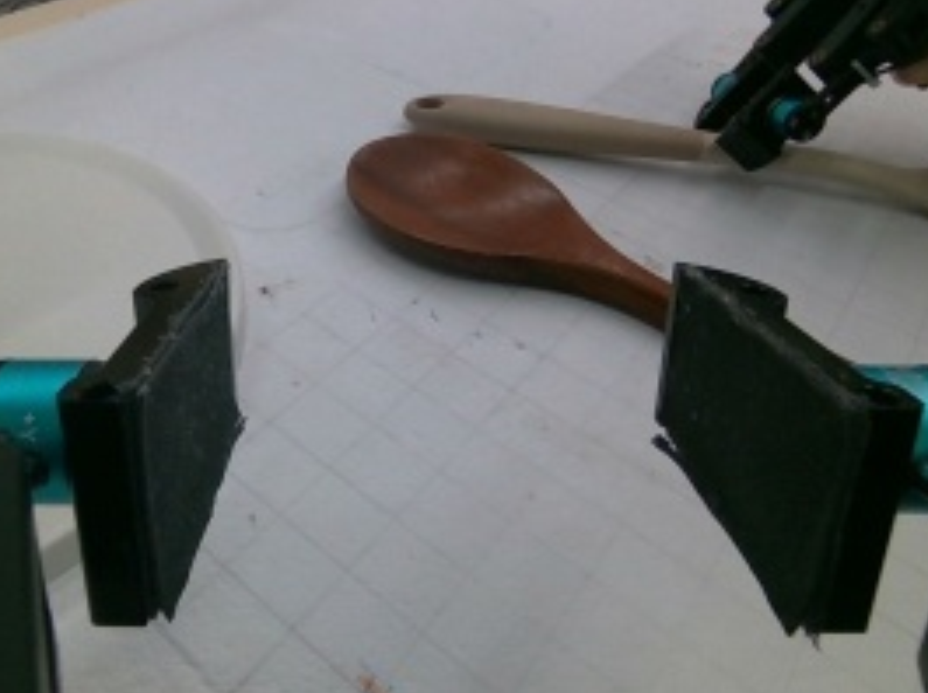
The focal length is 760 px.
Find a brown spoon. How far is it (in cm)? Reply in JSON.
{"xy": [492, 222], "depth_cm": 28.2}
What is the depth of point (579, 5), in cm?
48.6
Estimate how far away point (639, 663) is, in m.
0.18
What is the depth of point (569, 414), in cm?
23.2
